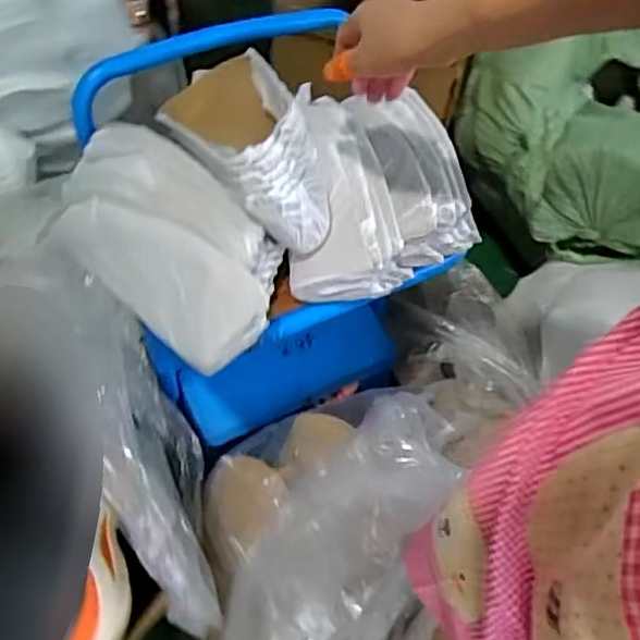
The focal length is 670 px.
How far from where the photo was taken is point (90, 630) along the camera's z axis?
627mm

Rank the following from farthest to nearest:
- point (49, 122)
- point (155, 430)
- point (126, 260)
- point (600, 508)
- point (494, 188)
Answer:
1. point (494, 188)
2. point (49, 122)
3. point (155, 430)
4. point (126, 260)
5. point (600, 508)

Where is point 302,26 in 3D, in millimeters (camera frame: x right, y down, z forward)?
(-22, -353, 804)

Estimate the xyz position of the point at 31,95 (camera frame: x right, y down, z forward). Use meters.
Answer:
(-0.437, -0.340, 1.013)

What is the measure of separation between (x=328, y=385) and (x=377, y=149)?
0.423 metres

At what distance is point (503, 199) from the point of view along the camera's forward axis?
1265 mm

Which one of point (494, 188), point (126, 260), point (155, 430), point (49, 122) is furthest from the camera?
point (494, 188)

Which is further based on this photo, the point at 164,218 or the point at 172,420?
the point at 172,420

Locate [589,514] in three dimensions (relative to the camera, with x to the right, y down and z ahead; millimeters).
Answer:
(160, 115, 396)

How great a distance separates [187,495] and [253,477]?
83mm

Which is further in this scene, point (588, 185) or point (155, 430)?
point (588, 185)

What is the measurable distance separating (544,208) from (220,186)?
2.376 feet

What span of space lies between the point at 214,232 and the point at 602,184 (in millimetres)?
780

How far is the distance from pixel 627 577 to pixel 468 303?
70.5 centimetres

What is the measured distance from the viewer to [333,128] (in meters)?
0.699

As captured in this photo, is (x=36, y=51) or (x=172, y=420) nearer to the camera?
(x=172, y=420)

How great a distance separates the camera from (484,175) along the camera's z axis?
1273 millimetres

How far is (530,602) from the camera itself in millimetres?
484

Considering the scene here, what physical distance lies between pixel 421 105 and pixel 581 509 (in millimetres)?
483

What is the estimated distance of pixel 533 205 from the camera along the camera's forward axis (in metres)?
1.164

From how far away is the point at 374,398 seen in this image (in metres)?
0.963

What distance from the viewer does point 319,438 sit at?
902 millimetres

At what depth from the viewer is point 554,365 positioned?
38.23 inches
